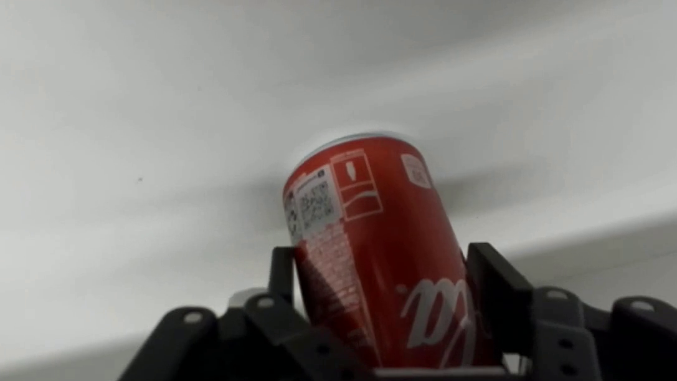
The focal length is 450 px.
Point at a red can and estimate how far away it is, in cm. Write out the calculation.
Position in the image: (374, 231)
Edges: (302, 291), (456, 239)
Size in the image = √((456 - 302)² + (291 - 239)²) = 163 px
True size ≈ 5.5 cm
Depth = focal length × true size / size in the image = 450 × 5.5 / 163 = 15.2 cm
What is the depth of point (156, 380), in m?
0.093
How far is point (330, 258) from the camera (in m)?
0.148
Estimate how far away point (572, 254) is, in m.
0.303
